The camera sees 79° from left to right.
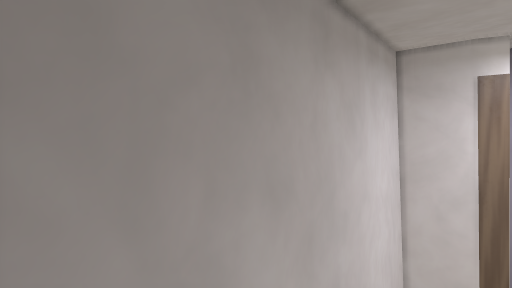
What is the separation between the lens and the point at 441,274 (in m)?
1.910

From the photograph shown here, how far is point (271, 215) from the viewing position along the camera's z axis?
59.9 centimetres

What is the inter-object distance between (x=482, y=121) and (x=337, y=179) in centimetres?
128.8

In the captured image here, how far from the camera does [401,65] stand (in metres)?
1.892

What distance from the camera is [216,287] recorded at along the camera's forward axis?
46.0cm

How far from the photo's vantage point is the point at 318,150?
0.809 meters

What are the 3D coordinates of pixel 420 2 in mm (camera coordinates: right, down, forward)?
(528, -454, 1006)

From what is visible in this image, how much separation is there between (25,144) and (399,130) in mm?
2000

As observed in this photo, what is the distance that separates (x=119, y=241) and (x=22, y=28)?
215mm

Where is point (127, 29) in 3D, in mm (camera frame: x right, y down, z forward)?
(-139, -124, 340)

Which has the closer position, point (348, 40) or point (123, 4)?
point (123, 4)

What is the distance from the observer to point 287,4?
669 millimetres

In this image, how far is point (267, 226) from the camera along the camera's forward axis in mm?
586

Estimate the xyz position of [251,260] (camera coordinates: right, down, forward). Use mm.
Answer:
(-8, 200, 539)

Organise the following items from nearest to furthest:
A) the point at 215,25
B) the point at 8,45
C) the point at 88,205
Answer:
1. the point at 8,45
2. the point at 88,205
3. the point at 215,25

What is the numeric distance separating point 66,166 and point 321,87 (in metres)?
0.671

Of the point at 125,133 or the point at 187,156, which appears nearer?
the point at 125,133

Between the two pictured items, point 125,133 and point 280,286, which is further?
point 280,286

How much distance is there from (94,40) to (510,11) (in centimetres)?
148.8

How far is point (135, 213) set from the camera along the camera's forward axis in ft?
1.134

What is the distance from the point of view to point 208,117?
1.476 feet

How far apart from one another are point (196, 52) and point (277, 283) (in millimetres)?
457

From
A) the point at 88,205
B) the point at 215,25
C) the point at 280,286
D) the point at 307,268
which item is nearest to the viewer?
the point at 88,205
